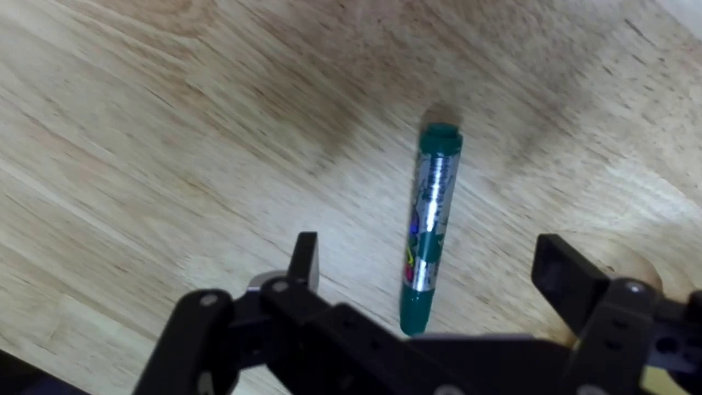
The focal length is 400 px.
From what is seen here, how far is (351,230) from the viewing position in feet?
0.718

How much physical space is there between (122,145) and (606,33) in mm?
237

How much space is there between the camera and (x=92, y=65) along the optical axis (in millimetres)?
195

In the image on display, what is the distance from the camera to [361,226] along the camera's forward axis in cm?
21.8

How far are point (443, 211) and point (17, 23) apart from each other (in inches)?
8.68

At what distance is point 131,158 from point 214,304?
14.2cm

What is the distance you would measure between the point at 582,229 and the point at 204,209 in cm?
20.1

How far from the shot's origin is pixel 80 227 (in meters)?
0.228

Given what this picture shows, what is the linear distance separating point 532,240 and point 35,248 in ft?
0.924

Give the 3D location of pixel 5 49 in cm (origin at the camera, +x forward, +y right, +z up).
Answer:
(19.4, -16.7, 7.3)

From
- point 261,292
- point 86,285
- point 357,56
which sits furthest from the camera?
point 86,285

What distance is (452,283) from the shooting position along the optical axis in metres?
0.227

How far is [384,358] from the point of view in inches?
3.17

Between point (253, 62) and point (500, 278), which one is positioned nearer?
point (253, 62)

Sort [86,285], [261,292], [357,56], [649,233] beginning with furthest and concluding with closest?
1. [86,285]
2. [649,233]
3. [357,56]
4. [261,292]

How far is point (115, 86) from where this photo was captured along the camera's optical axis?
0.649 ft

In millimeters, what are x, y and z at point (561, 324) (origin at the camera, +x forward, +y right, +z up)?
(233, 121, -72)

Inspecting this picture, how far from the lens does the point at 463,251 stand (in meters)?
0.220

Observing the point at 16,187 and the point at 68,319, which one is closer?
the point at 16,187

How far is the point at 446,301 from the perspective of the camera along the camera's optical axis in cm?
23.2

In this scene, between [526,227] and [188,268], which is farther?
[188,268]

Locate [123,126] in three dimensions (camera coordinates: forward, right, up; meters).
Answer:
(0.205, -0.117, 0.037)

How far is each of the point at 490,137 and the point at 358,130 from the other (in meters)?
0.065
